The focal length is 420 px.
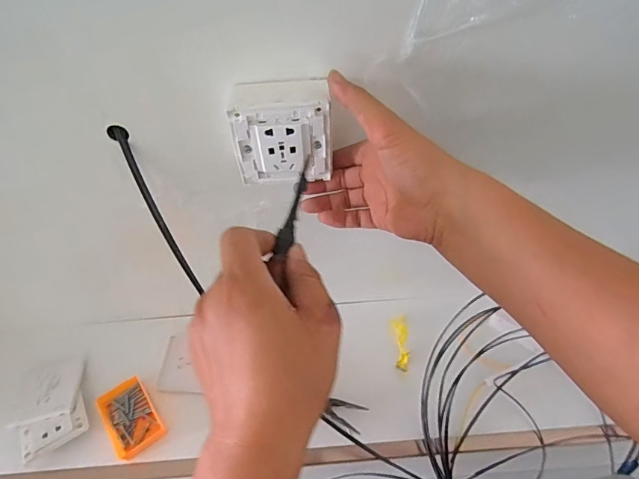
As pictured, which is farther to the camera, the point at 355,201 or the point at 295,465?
the point at 355,201

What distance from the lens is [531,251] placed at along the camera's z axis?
28.0 centimetres

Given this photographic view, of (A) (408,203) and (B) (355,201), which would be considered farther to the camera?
(B) (355,201)

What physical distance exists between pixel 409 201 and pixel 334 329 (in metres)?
0.122

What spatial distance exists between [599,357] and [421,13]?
26.5cm

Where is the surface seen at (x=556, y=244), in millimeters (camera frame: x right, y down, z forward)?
(153, 3, 279)

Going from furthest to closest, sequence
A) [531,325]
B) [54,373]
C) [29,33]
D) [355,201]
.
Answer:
1. [29,33]
2. [54,373]
3. [355,201]
4. [531,325]

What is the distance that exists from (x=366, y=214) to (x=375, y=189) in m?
0.028

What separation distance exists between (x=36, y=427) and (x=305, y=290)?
511 millimetres

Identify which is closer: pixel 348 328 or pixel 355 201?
pixel 355 201

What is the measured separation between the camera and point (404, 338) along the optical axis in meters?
0.636

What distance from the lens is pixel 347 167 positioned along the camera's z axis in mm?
403

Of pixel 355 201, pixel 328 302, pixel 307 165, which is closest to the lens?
pixel 328 302

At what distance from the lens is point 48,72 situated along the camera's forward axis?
2.835 ft

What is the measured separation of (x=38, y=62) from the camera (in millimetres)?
853

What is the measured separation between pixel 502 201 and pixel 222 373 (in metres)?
0.213

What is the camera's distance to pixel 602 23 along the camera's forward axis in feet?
2.326

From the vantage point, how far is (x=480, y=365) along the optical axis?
600 millimetres

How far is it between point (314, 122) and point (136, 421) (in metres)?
0.482

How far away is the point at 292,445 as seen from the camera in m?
0.220

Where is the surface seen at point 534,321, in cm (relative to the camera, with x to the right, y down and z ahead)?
(14.4, 5.6, 29.0)

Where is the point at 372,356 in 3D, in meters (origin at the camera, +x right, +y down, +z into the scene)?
(0.076, 0.170, 0.617)

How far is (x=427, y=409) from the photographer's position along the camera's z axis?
1.804 feet
